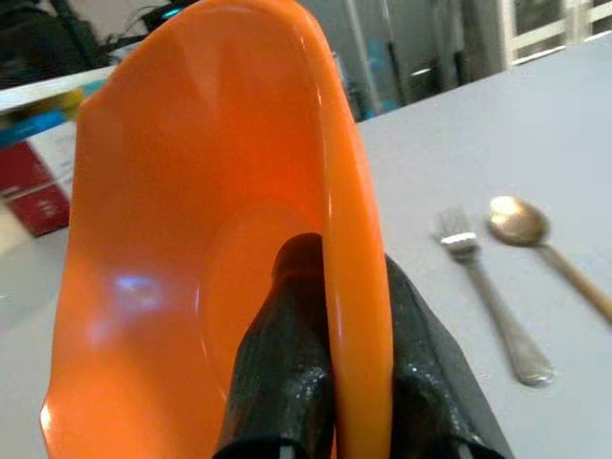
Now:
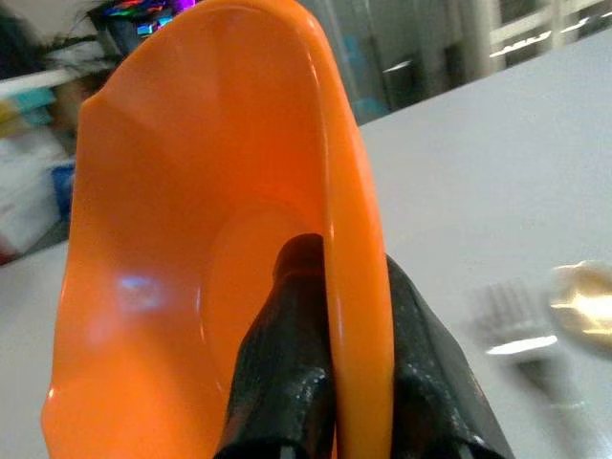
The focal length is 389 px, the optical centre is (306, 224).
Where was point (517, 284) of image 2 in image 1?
[462, 206]
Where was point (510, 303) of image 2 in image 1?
[454, 217]
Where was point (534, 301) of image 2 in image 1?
[470, 215]
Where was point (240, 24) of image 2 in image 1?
on the gripper
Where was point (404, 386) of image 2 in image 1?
on the gripper
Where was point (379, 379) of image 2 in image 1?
on the gripper
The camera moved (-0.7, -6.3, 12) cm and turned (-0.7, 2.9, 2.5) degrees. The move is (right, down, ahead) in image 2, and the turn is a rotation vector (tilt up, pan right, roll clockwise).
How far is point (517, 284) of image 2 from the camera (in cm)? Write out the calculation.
Match in image 1: (462, 206)
Lens distortion: small
With the camera's turn undone = (462, 206) rotated by (0.7, -2.9, -2.5) degrees = (439, 195)
Parallax in y = 195 - 284 = -89 px
Pixels from centre = 195 - 224 = -29 px
Depth = (focal length × move down - pixels from centre × move ahead) / parallax = (389 × (-6.3) - (-29) × 12) / (-89) = (-2450.7 - (-348)) / (-89) = -2102.7 / (-89) = 23.6 cm
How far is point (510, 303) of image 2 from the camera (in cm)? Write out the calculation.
Match in image 1: (454, 217)
Lens distortion: small
With the camera's turn undone = (454, 217) rotated by (0.7, -2.9, -2.5) degrees = (431, 206)
Parallax in y = 206 - 303 = -97 px
Pixels from centre = 206 - 224 = -18 px
Depth = (focal length × move down - pixels from centre × move ahead) / parallax = (389 × (-6.3) - (-18) × 12) / (-97) = (-2450.7 - (-216)) / (-97) = -2234.7 / (-97) = 23.0 cm
